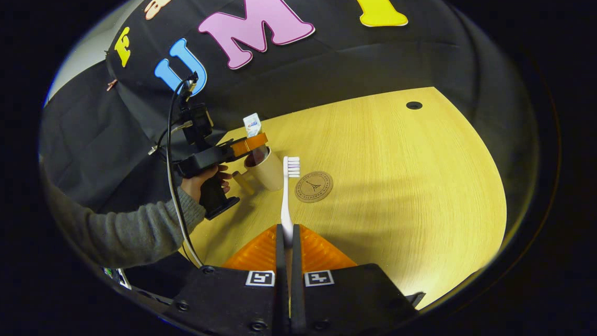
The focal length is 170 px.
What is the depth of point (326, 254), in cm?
8.7
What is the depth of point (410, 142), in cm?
29.1
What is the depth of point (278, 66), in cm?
52.8
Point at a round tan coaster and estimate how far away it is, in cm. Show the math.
Location: (314, 187)
Endpoints: (296, 195), (331, 178)
Apparent size = √((331 - 296)² + (195 - 178)²) = 39 px
Real size ≈ 8.4 cm
Distance = focal length × real size / apparent size = 170 × 8.4 / 39 = 36.6 cm
